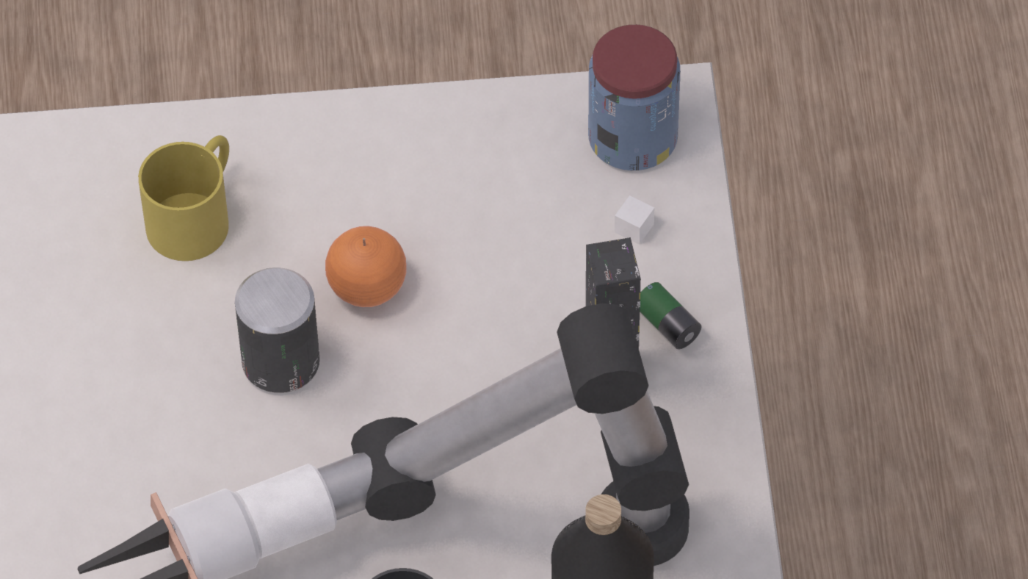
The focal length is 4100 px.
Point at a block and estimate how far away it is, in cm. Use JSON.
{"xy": [634, 220], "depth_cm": 394.4}
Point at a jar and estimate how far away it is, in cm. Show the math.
Location: (634, 98)
Edge pixels: (632, 170), (635, 24)
Span in pixels = √((635 - 632)² + (170 - 24)²) = 146 px
Real span ≈ 14.8 cm
Depth = focal length · real span / span in pixels = 4100 · 14.8 / 146 = 415.6 cm
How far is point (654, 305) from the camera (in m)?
3.885
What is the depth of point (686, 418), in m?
3.850
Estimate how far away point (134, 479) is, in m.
3.818
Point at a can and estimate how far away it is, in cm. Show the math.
Location: (277, 330)
Edge pixels: (239, 333), (316, 326)
Span in pixels = √((316 - 239)² + (333 - 326)²) = 77 px
Real span ≈ 7.2 cm
Depth = focal length · real span / span in pixels = 4100 · 7.2 / 77 = 383.4 cm
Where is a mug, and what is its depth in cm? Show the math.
Location: (185, 198)
Edge pixels: (180, 142), (197, 258)
Span in pixels = √((197 - 180)² + (258 - 142)²) = 117 px
Real span ≈ 11.3 cm
Depth = focal length · real span / span in pixels = 4100 · 11.3 / 117 = 396.0 cm
